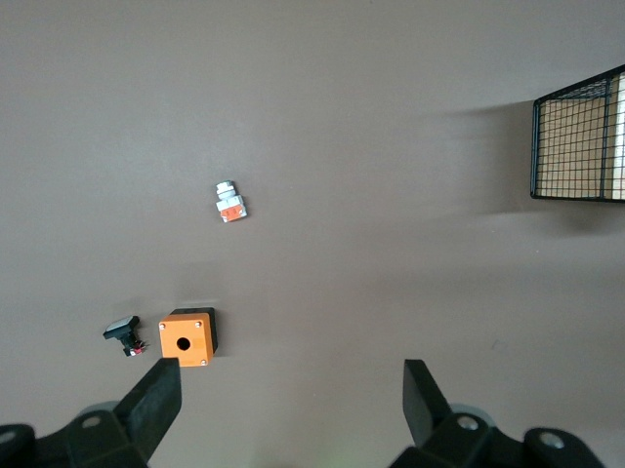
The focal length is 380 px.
Q: distance from camera to pixel (58, 42)? Round it. Answer in a sentence.
A: Pixel (58, 42) appears at a camera distance of 59 centimeters.
Q: distance from camera to pixel (121, 183)? Round it. Answer in a sentence.
A: Pixel (121, 183) appears at a camera distance of 62 centimeters.
Q: distance from camera to pixel (383, 150)? Round it. Answer in a sentence.
A: Pixel (383, 150) appears at a camera distance of 61 centimeters.
Q: distance from camera to pixel (111, 371)? Round it. Answer in a sentence.
A: Pixel (111, 371) appears at a camera distance of 67 centimeters.
Q: distance from camera to pixel (245, 49)? Round it. Answer in a sentence.
A: Pixel (245, 49) appears at a camera distance of 59 centimeters.
Q: distance from camera to pixel (277, 307)? Round it. Answer in a sentence.
A: Pixel (277, 307) appears at a camera distance of 65 centimeters.
Q: For this image, determine the depth of pixel (531, 276). Round it. Answer in a sentence.
A: The estimated depth of pixel (531, 276) from the camera is 64 centimeters.
Q: how far is it pixel (58, 42) to pixel (121, 183)
Round it. Answer in a sentence.
A: The 3D distance between pixel (58, 42) and pixel (121, 183) comes to 24 centimeters.
